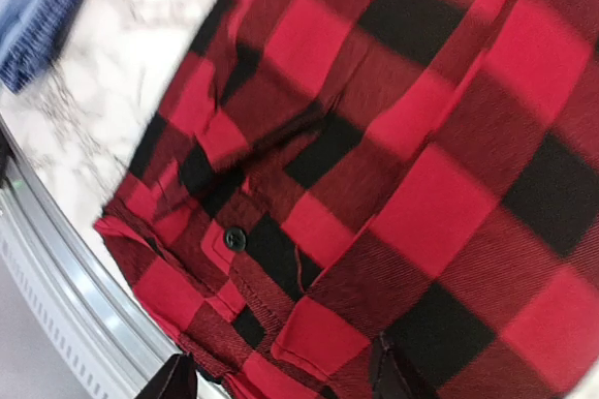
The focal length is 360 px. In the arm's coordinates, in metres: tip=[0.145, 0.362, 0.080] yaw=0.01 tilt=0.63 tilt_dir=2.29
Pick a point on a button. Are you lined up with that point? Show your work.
Button: pixel (234, 239)
Where the gripper would land if it went straight down: (329, 314)
Error right in the picture ≈ -0.045 m
Error up in the picture ≈ 0.031 m
Picture right, in the arm's axes = (cos(yaw), sin(yaw)) = (cos(0.01), sin(0.01)) = (1.000, 0.010)
Picture up, in the arm's axes = (-sin(yaw), cos(yaw)) = (-0.010, 1.000)
Move = error right × picture right + error up × picture up = -0.045 × (1.000, 0.010) + 0.031 × (-0.010, 1.000) = (-0.045, 0.031) m
Target = tip + move = (0.145, 0.362) + (-0.045, 0.031) = (0.100, 0.393) m
Length of the move = √((-0.045)² + 0.031²) = 0.055 m
Lined up (within 0.02 m)? 0.055 ≥ 0.02, so no
